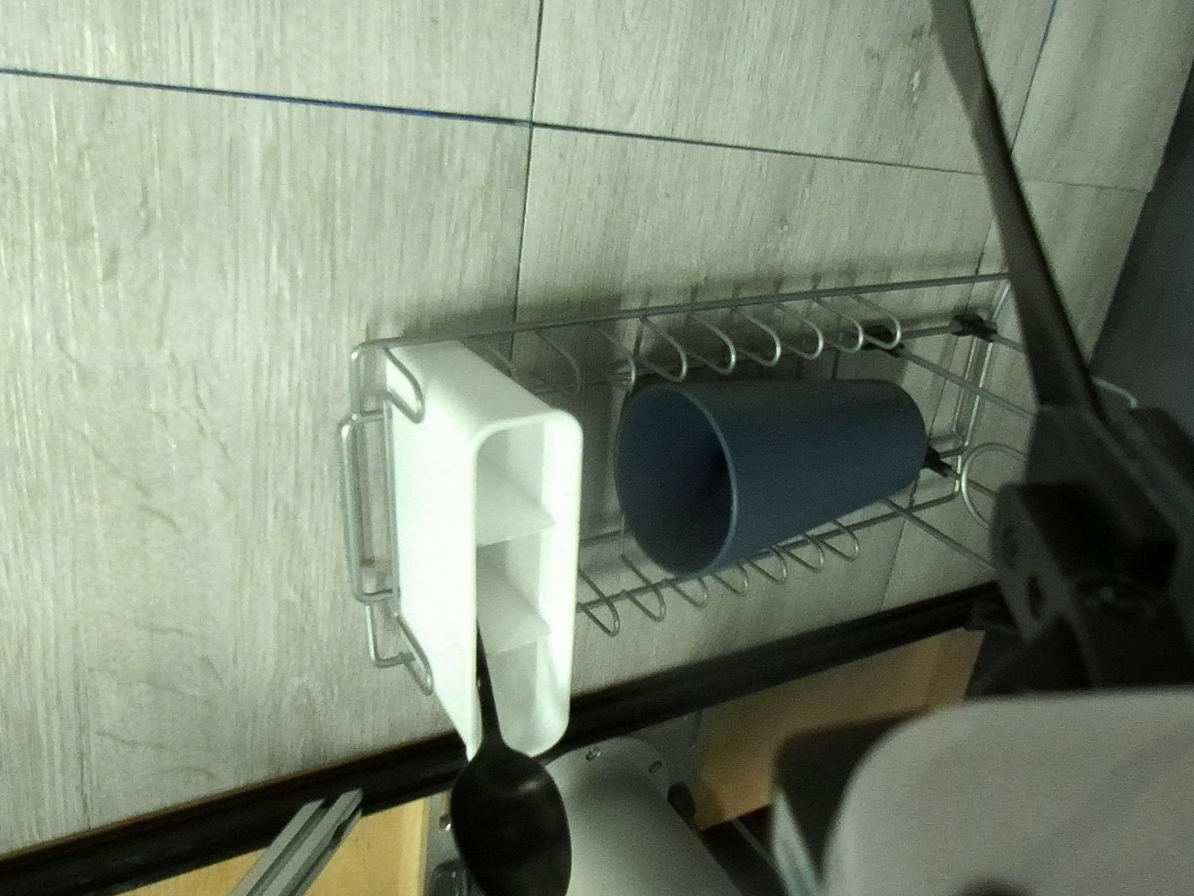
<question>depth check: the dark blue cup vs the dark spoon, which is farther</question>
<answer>The dark blue cup.</answer>
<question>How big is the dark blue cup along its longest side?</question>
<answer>15.8 cm.</answer>
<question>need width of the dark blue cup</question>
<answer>7.8 cm.</answer>
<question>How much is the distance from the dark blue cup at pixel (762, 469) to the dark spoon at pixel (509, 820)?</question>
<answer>17.5 cm.</answer>
